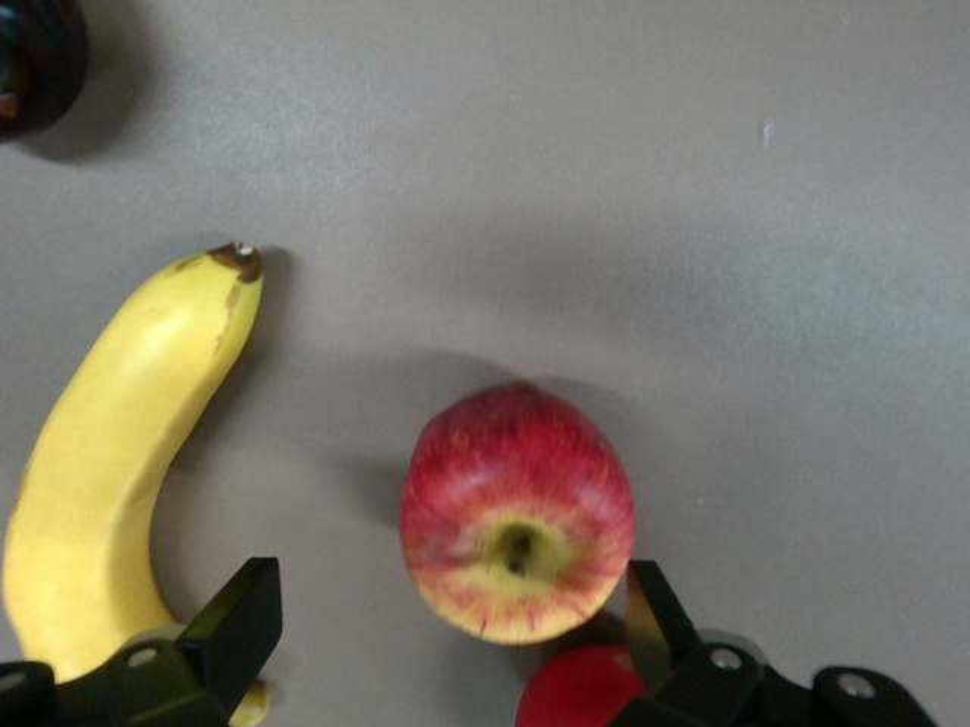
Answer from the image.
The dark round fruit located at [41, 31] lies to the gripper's left.
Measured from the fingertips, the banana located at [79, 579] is 12.6 centimeters away.
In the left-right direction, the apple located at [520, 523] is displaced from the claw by 1.9 centimeters to the right.
